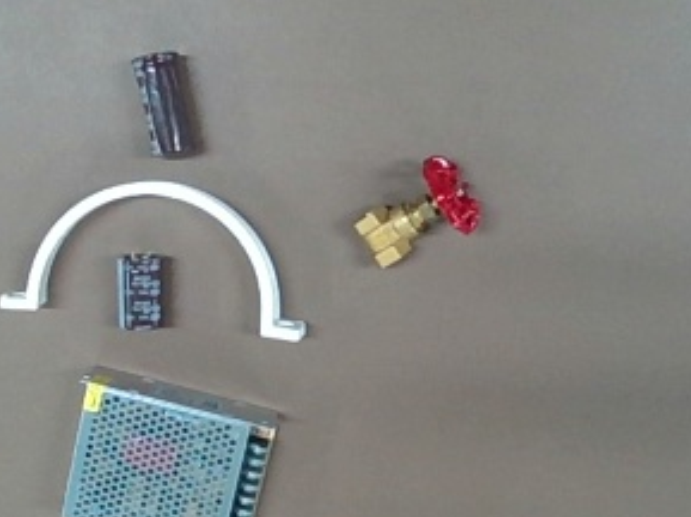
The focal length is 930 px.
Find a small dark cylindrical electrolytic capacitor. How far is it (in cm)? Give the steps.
Position in the image: (159, 70)
Edge pixels: (156, 53), (175, 156)
Span in the image = √((175 - 156)² + (156 - 53)²) = 105 px
True span ≈ 6.4 cm
Depth = focal length × true span / span in the image = 930 × 6.4 / 105 = 56.7 cm
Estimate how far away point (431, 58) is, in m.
0.580
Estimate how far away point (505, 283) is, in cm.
60.5
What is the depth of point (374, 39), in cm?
58.0
